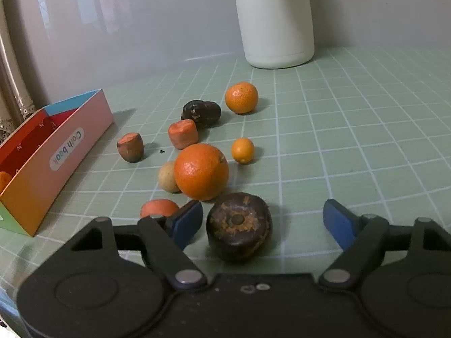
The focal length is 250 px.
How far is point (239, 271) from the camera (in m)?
0.132
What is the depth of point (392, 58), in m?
0.392
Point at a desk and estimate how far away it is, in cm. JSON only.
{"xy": [387, 135], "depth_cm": 21.7}
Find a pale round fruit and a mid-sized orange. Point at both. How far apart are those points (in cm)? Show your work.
Pale round fruit: pixel (168, 176), depth ≈ 18.4 cm
Mid-sized orange: pixel (242, 97), depth ≈ 27.1 cm
Gap across the image ≈ 9.1 cm
Depth gap = 27.1 - 18.4 = 8.7 cm
Straight-line distance = √(gap across the image² + depth gap²) = √(9.1² + 8.7²) = 12.6 cm
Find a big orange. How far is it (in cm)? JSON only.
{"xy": [201, 171], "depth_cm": 16.3}
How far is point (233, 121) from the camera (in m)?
0.281
